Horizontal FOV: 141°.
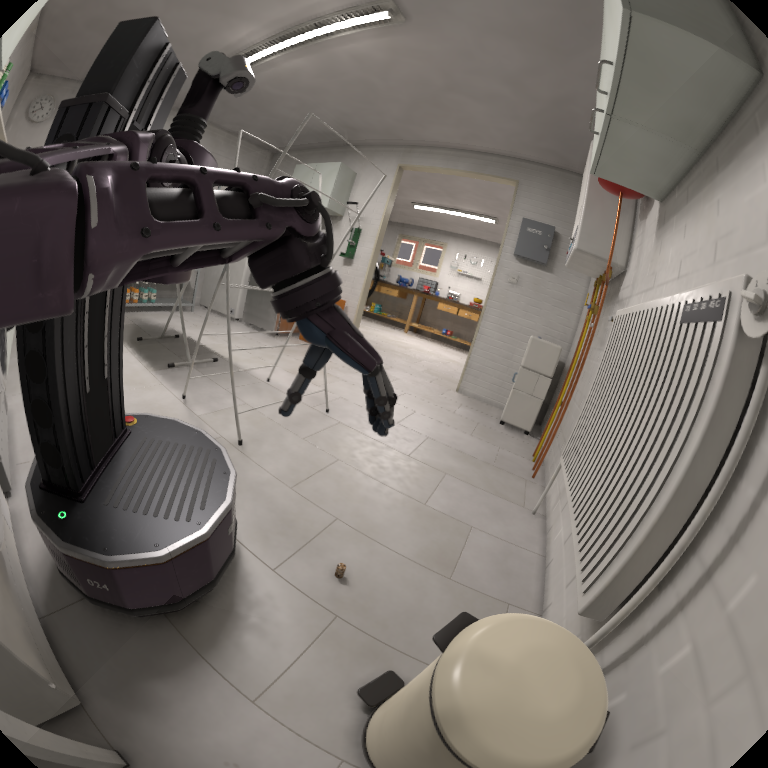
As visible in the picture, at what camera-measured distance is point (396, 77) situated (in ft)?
4.899

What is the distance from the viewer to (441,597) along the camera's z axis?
0.704m

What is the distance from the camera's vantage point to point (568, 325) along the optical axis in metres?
2.314

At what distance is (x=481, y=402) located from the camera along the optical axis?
8.986 feet

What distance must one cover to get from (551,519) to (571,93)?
242.5 centimetres

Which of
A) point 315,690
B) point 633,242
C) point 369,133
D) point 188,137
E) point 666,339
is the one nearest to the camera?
point 188,137

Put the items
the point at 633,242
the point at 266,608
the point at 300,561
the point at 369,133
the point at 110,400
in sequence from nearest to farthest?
the point at 110,400 < the point at 266,608 < the point at 300,561 < the point at 633,242 < the point at 369,133

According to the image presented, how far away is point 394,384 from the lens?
8.297 ft

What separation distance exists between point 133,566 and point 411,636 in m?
0.611

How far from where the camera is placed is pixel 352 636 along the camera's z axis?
0.539 meters

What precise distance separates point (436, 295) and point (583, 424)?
519.3cm

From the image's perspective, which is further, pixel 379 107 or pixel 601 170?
pixel 379 107

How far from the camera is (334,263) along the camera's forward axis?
10.625 feet

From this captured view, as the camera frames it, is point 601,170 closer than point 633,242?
Yes

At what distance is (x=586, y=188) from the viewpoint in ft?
3.716

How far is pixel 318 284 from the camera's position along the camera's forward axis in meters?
0.234

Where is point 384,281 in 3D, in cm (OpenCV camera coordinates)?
(1.0, -211.1, 618.5)

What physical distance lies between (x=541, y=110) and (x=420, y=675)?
2.775 meters

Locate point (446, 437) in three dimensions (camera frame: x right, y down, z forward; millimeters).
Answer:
(366, 313, 1781)

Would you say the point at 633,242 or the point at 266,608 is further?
the point at 633,242

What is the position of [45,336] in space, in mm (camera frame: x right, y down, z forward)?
(-508, -71, 263)

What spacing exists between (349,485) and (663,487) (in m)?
0.991

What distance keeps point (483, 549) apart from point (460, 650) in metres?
0.768
